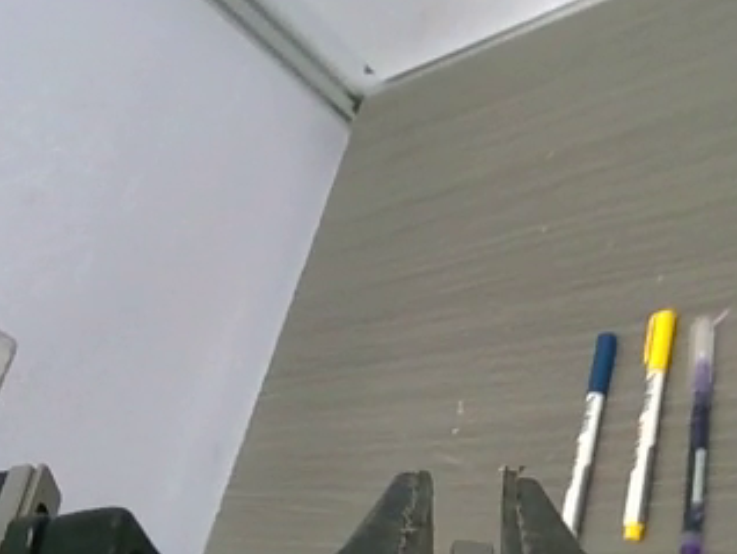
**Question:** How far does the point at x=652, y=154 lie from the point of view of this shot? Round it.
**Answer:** Roughly 60 centimeters from the viewpoint.

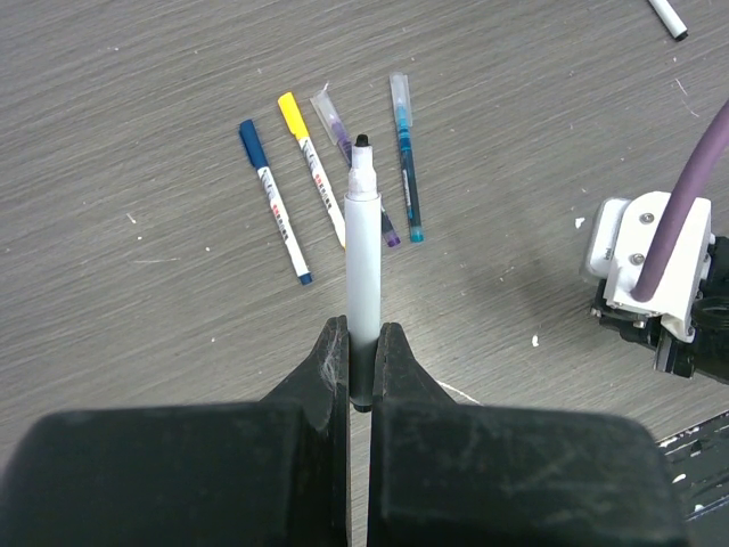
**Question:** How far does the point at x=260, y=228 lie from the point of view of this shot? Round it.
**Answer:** Roughly 36 centimeters from the viewpoint.

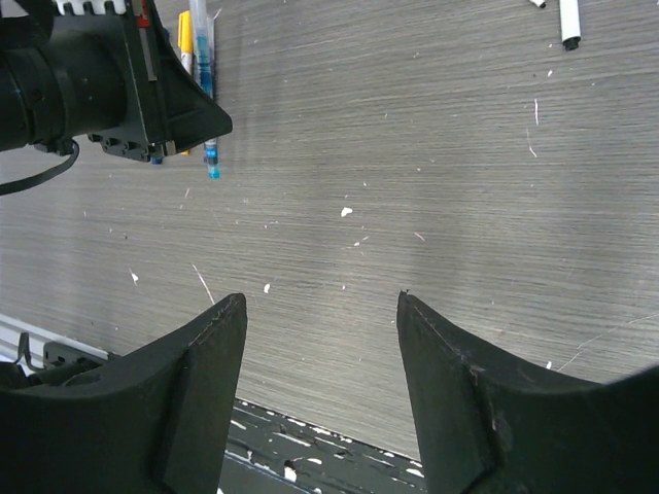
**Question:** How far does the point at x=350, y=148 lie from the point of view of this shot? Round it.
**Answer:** Roughly 33 centimeters from the viewpoint.

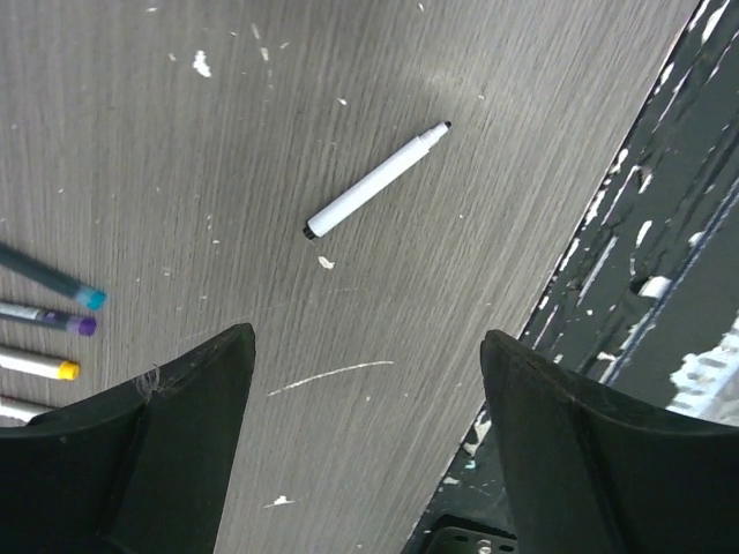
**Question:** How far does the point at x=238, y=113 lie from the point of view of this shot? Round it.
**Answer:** Roughly 20 centimeters from the viewpoint.

